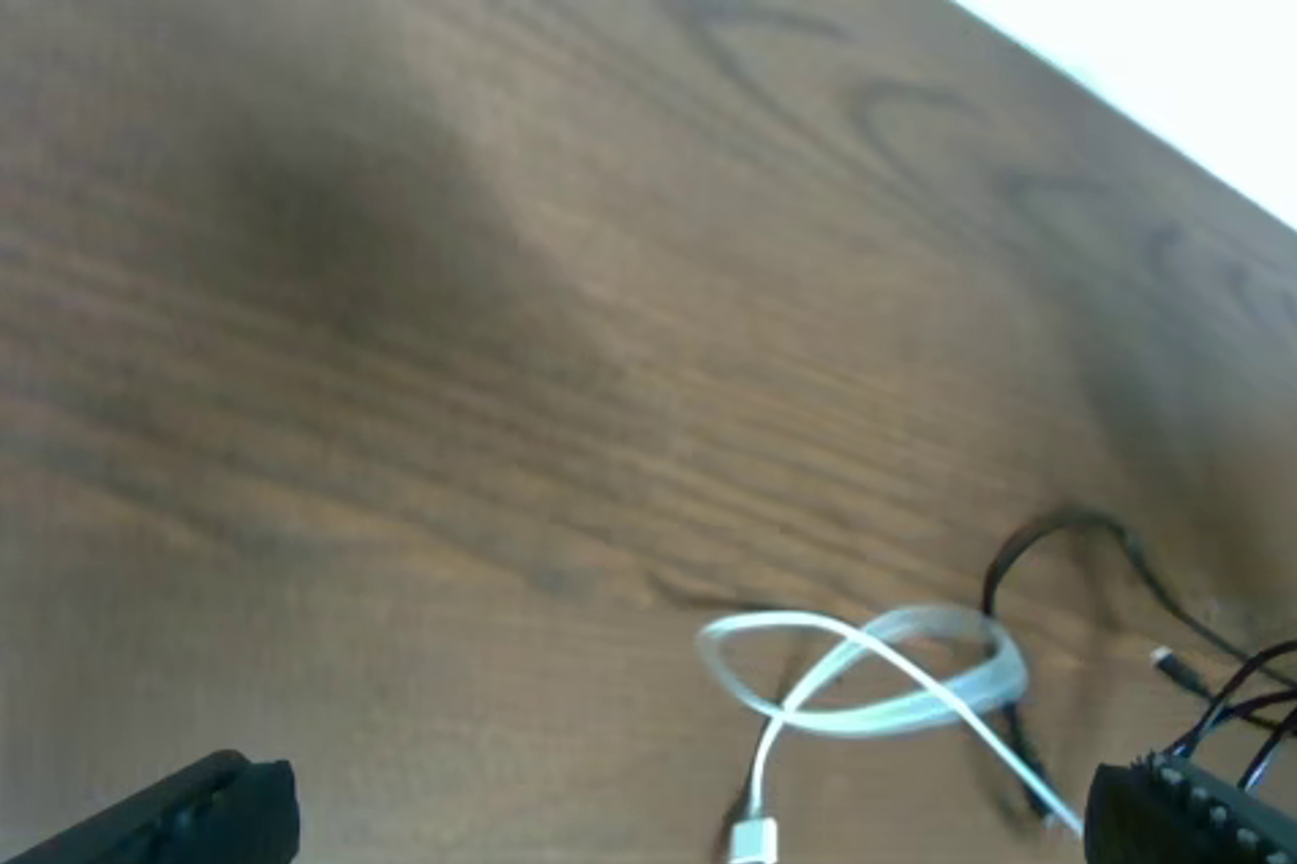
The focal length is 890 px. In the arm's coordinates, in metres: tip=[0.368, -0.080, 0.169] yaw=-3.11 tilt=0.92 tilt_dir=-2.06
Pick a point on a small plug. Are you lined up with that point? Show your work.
Small plug: at (756, 829)
Going straight down, the gripper lands at: (332, 777)
Offset right in the image ≈ 0.140 m
Offset up in the image ≈ -0.015 m
Image right, in the arm's axes = (cos(yaw), sin(yaw)) = (cos(-3.11), sin(-3.11)) = (-1.000, -0.032)
Image up, in the arm's axes = (-sin(yaw), cos(yaw)) = (0.032, -1.000)
Move = offset right * image right + offset up * image up = 0.140 * (-1.000, -0.032) + (-0.015) * (0.032, -1.000) = (-0.140, 0.011) m
Target = tip + move = (0.368, -0.080) + (-0.140, 0.011) = (0.228, -0.069) m
Distance to move = sqrt((-0.140)^2 + 0.011^2) = 0.140 m
Lined up (within 0.02 m)? 0.140 >= 0.02, so no
